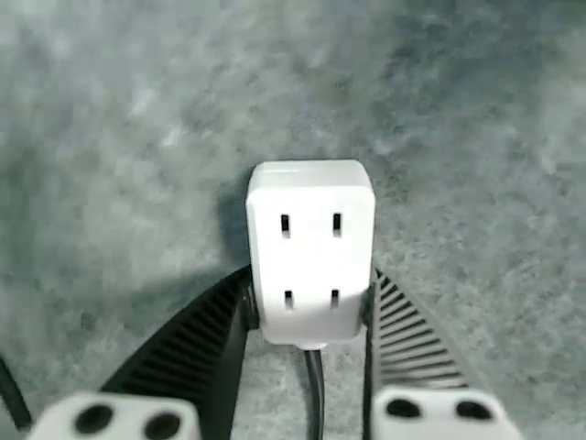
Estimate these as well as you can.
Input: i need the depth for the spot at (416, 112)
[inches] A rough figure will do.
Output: About 4 in.
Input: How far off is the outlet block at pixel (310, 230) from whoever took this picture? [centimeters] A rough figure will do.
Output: About 10 cm.
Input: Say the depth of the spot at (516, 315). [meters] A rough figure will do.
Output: About 0.14 m.
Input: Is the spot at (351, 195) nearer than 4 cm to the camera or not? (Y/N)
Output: N.
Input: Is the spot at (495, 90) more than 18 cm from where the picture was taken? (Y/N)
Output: N.
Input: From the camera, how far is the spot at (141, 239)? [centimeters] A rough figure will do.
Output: About 12 cm.
